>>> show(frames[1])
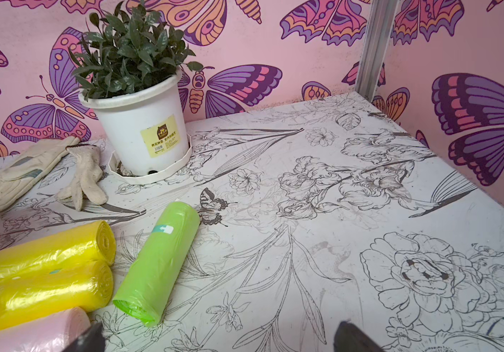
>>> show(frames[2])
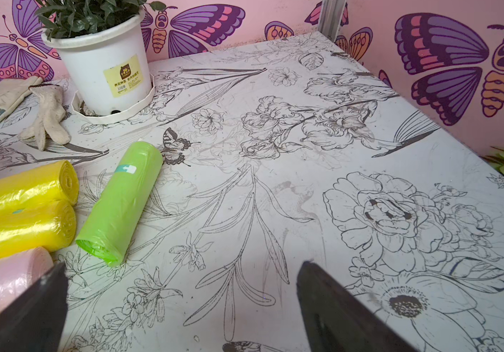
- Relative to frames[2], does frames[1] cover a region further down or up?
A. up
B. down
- A.
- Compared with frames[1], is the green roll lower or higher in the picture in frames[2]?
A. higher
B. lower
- A.
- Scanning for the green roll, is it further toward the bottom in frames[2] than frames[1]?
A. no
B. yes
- A.
